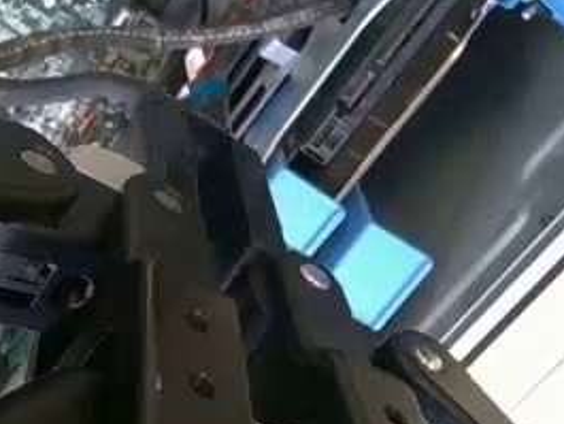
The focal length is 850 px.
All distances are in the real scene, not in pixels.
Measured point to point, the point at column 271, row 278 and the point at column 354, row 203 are 4.5 inches apart.
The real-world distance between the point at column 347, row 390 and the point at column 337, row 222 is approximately 5.1 inches.
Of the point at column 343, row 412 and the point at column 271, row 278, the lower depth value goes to the point at column 343, row 412.
